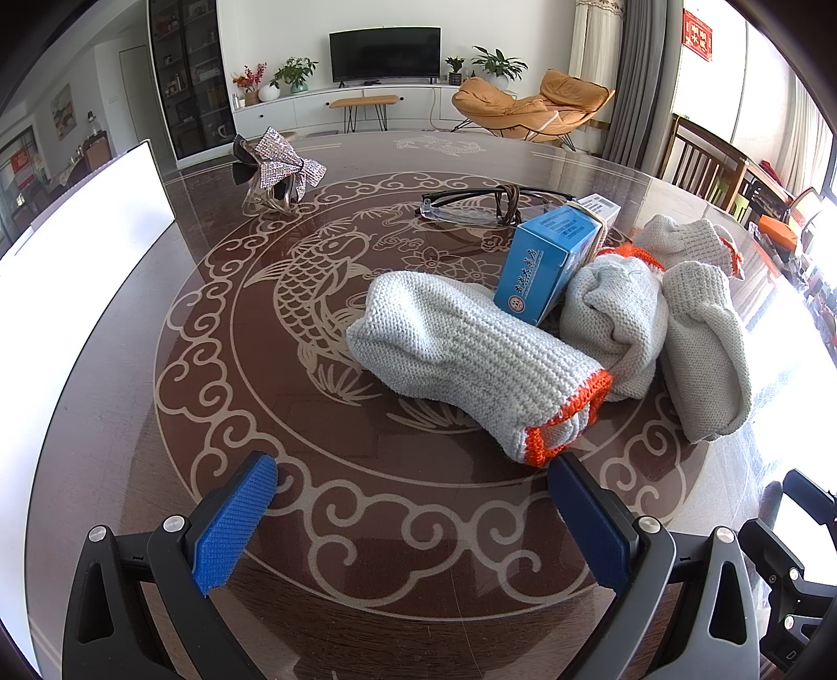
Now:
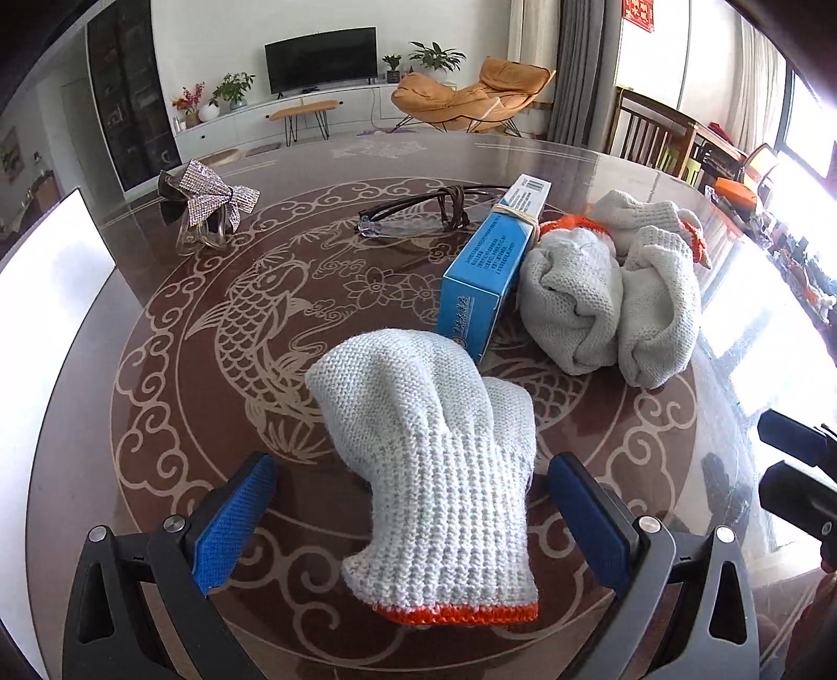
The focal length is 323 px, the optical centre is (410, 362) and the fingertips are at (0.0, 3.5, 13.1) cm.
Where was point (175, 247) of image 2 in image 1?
[241, 207]
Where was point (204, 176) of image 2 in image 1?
[279, 144]
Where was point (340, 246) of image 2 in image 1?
[401, 225]
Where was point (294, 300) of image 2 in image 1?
[354, 265]
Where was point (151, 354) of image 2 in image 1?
[208, 298]
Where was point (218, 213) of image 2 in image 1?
[285, 182]
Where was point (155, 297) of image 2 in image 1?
[216, 249]
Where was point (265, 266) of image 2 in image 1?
[328, 234]
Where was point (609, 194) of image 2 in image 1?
[657, 217]
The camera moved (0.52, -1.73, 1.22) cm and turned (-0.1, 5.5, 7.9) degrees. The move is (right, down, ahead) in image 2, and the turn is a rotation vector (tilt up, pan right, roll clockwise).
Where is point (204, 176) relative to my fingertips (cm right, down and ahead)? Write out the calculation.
Match in image 1: (279, 144)
Lens distortion: large, but it mostly cancels out here
Without the rotation = (279, 144) rotated by (0.1, -5.5, -7.9) degrees = (210, 156)
Disparity in y = 156 − 176 = -20 px
Pixels from centre = 156 − 362 = -206 px
Depth = (focal length × move down − pixels from centre × move ahead) / disparity = (323 × (-1.73) − (-206) × 1.22) / (-20) = (-558.79 − (-251.32)) / (-20) = -307.47 / (-20) = 15.4 cm
Right of the camera ≈ -13.6 cm
Down from the camera ≈ -12.3 cm
From the fingertips = (right, down, depth) − fingertips = (-13.6, -12.3, 15.4) − (0.0, 3.5, 13.1) = (-13.6, -15.8, 2.3) cm
If I closed now, would that point be between the fingertips? no
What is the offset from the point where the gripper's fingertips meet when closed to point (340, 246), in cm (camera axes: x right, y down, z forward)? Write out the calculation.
Match in image 1: (401, 225)
Lens distortion: too large to triangulate
Depth ≈ 19.2 cm
Right of the camera ≈ -4.4 cm
Down from the camera ≈ -7.4 cm
From the fingertips = (right, down, depth) − fingertips = (-4.4, -7.4, 19.2) − (0.0, 3.5, 13.1) = (-4.4, -10.9, 6.1) cm
If I closed now, would that point be between the fingertips? no
